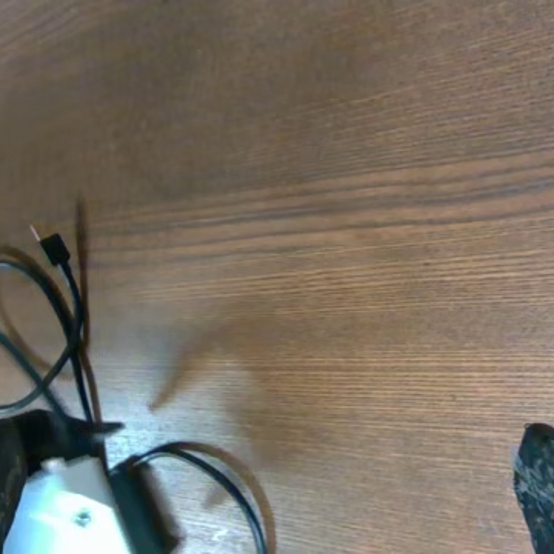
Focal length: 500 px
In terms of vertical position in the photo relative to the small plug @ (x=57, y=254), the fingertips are further down.
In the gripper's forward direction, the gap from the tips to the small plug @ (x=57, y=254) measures 258 mm.
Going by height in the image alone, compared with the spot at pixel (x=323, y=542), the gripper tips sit higher.
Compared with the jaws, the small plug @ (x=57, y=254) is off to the left.
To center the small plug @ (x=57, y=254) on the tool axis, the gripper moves 155 mm to the left and 64 mm down.
